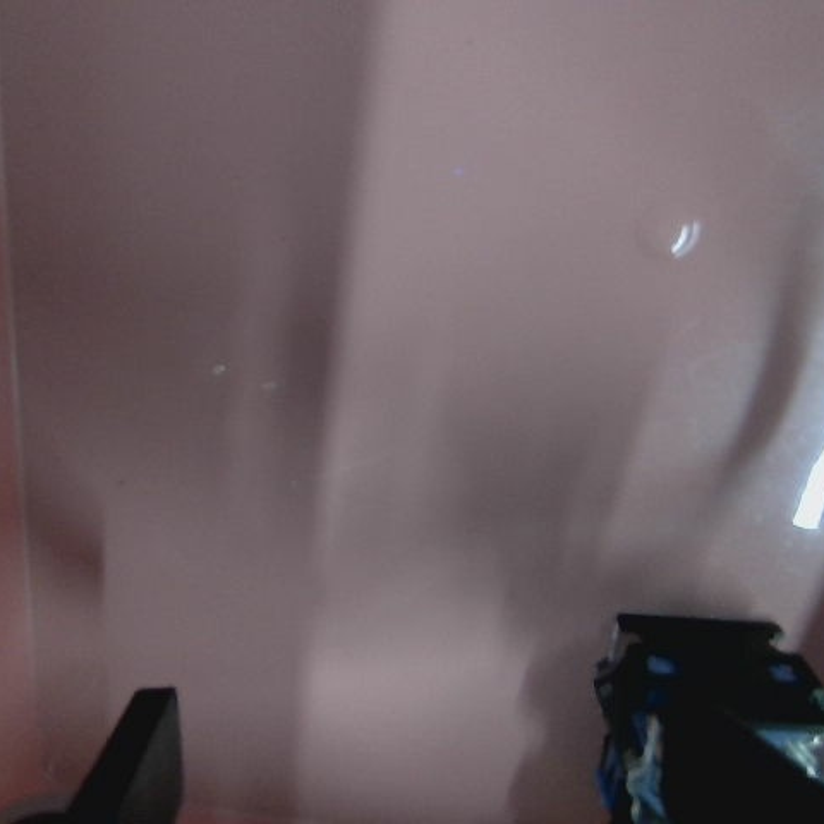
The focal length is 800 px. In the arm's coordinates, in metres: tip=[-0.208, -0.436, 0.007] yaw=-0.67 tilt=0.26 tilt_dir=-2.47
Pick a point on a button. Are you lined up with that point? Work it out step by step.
Button: at (725, 714)
Going straight down, the gripper lands at: (416, 671)
Gap right in the picture ≈ 0.049 m
Gap up in the picture ≈ 0.020 m, after correcting for the viewing angle (in raw pixels, the point is below the landing spot)
Picture right, in the arm's axes = (cos(yaw), sin(yaw)) = (cos(-0.67), sin(-0.67)) = (0.784, -0.621)
Picture up, in the arm's axes = (-sin(yaw), cos(yaw)) = (0.621, 0.784)
Move = gap right * picture right + gap up * picture up = 0.049 * (0.784, -0.621) + 0.020 * (0.621, 0.784) = (0.051, -0.015) m
New position = tip + move = (-0.208, -0.436) + (0.051, -0.015) = (-0.157, -0.451) m
Length of the move = sqrt(0.051^2 + (-0.015)^2) = 0.053 m
Lined up (within 0.02 m)? 0.053 >= 0.02, so no
